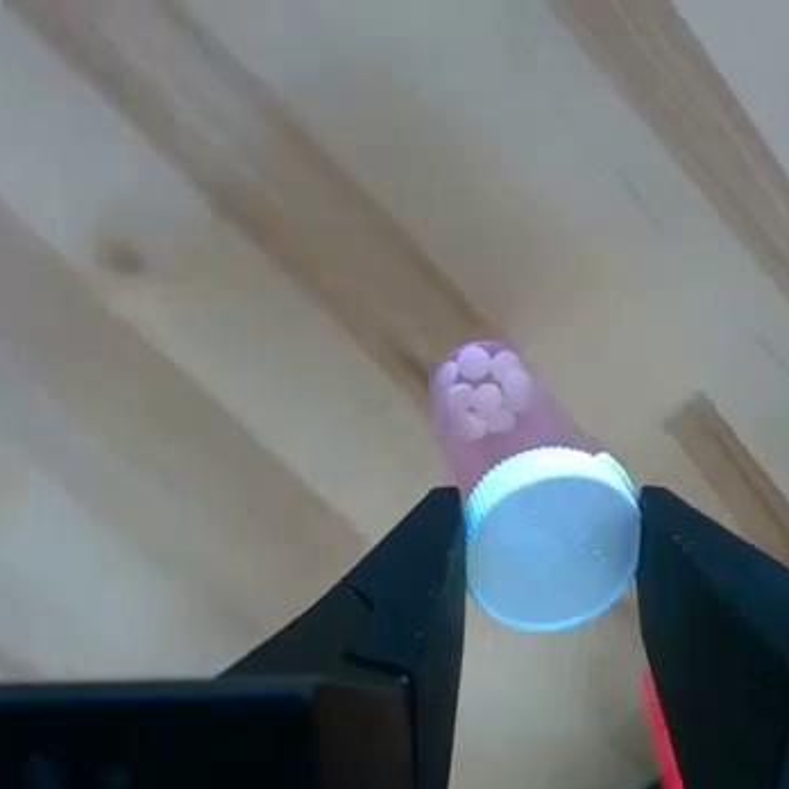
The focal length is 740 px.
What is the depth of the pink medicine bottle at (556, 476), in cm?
10.2
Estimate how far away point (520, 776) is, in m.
0.215
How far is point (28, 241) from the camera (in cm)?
15.3
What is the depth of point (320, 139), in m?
0.150
